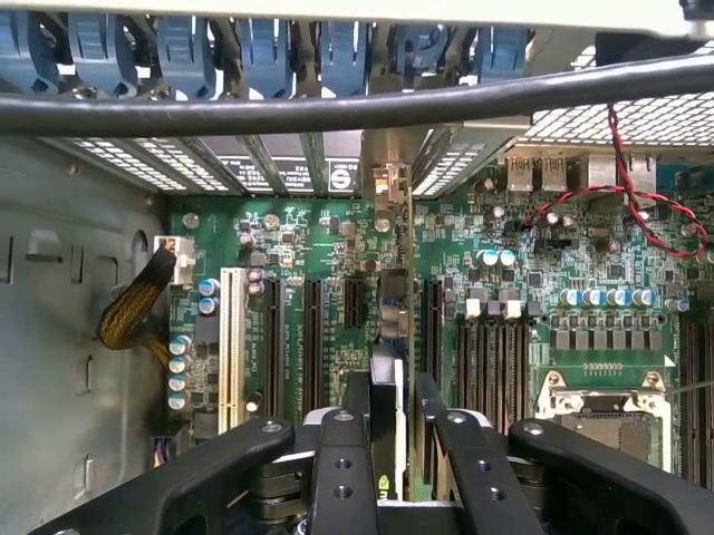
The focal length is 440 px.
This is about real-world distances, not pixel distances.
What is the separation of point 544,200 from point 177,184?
18.8 cm

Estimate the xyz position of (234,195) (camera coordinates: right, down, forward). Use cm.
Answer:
(-6.4, -4.0, 23.0)

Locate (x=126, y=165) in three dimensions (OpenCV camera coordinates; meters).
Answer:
(-0.088, -0.041, 0.167)

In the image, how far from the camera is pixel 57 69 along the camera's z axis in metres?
0.115

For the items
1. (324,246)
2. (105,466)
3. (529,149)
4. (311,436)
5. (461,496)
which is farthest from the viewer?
(324,246)

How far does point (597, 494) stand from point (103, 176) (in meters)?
0.193

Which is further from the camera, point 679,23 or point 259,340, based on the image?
point 259,340

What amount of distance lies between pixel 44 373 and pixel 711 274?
31.6 cm

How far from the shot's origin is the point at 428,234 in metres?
0.234

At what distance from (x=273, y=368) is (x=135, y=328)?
0.076 m

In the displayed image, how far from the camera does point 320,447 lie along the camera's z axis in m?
0.095

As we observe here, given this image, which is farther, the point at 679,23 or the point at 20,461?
the point at 20,461

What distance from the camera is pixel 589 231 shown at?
0.235m

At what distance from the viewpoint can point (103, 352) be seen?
180mm

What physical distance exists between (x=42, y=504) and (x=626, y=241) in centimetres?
28.4

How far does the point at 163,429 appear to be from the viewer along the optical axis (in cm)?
21.8

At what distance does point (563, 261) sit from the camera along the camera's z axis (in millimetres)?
236

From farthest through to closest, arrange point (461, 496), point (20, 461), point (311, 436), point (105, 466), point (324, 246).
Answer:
point (324, 246) → point (105, 466) → point (20, 461) → point (311, 436) → point (461, 496)

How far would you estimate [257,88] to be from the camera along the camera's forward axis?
4.46 inches

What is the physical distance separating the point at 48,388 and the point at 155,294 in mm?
45

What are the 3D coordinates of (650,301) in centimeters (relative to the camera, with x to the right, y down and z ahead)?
(15.7, 1.5, 23.1)

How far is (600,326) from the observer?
0.235m
